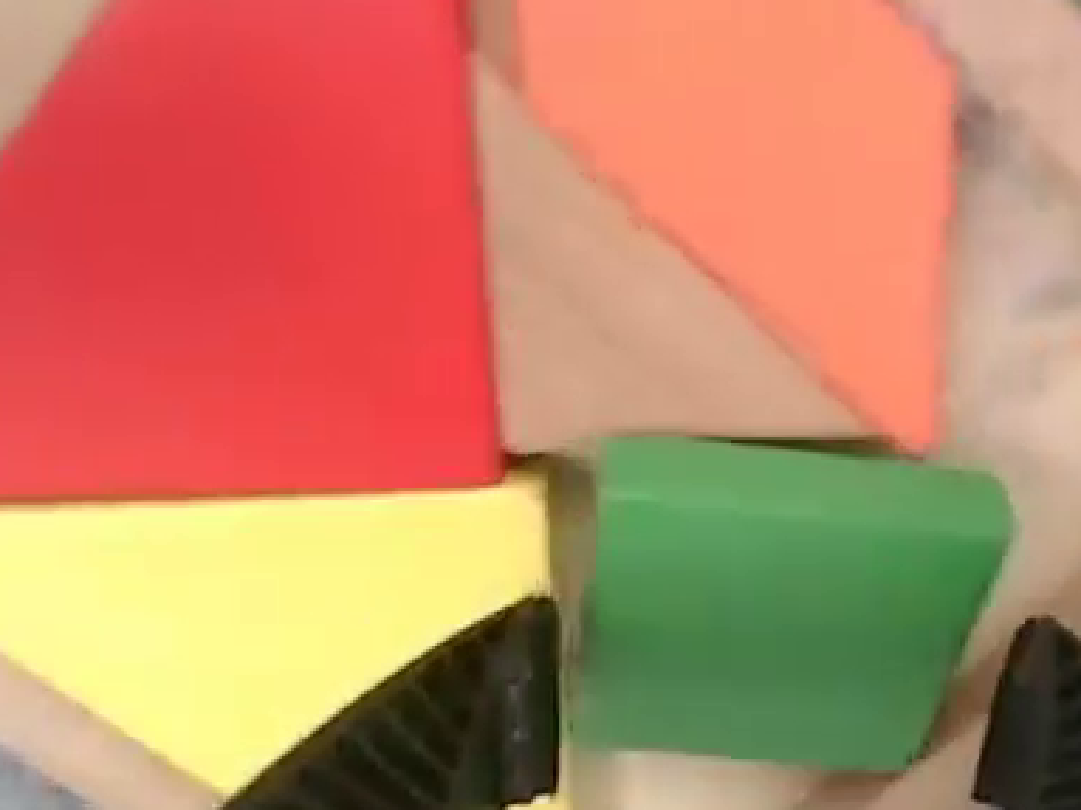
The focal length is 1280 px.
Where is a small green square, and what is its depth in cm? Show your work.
Position in the image: (788, 596)
Edges: (590, 587), (972, 625)
Apparent span = sqrt((972 - 590)**2 + (625 - 587)**2) = 384 px
Actual span ~ 3.7 cm
Depth = focal length * actual span / apparent span = 1280 * 3.7 / 384 = 12.3 cm
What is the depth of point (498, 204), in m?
0.114
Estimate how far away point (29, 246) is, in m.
0.116
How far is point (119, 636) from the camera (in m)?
0.132
